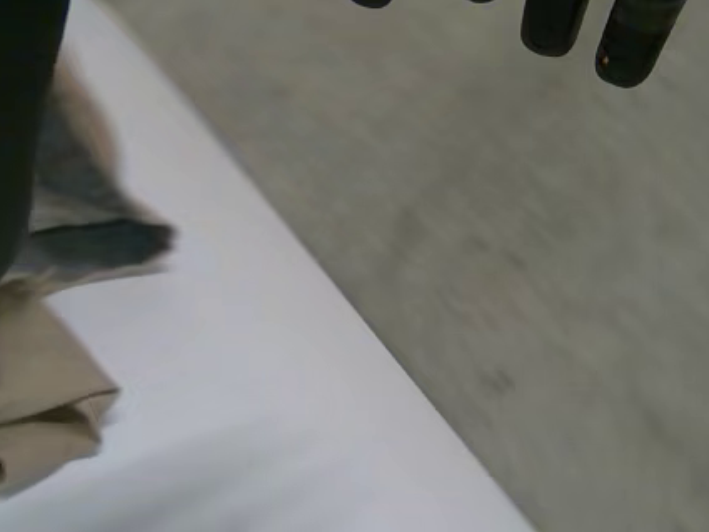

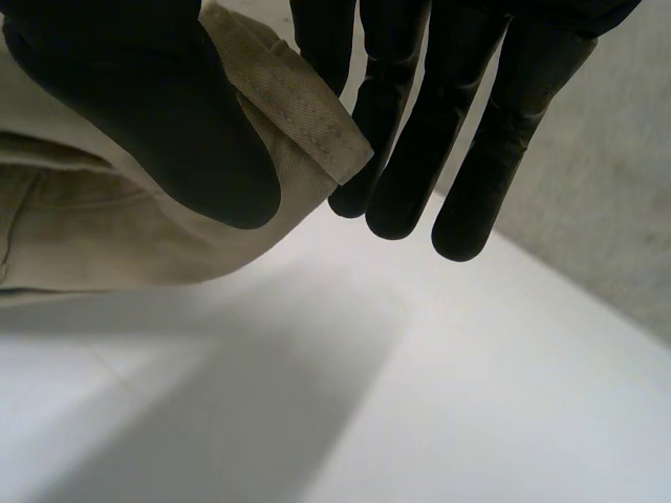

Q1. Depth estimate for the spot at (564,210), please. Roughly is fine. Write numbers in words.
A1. Fifty-eight centimetres.

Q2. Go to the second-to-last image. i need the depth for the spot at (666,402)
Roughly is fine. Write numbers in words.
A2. Sixty centimetres.

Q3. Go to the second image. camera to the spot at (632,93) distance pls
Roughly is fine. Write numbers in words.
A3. Fifty centimetres.

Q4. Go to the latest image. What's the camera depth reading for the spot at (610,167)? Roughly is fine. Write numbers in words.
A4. Fifty-four centimetres.

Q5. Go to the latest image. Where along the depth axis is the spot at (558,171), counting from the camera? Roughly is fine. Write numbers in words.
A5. Fifty-six centimetres.

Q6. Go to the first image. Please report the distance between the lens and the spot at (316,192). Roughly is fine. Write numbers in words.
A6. Seventy-five centimetres.

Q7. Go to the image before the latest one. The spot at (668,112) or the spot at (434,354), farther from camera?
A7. The spot at (434,354).

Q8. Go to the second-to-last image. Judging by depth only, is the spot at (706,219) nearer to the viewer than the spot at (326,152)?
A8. Yep.

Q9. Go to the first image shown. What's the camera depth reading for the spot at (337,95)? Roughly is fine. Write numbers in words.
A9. Seventy-three centimetres.

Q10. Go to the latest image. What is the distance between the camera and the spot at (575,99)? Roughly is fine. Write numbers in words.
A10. Fifty-three centimetres.

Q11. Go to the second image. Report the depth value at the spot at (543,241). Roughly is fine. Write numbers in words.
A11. Sixty centimetres.

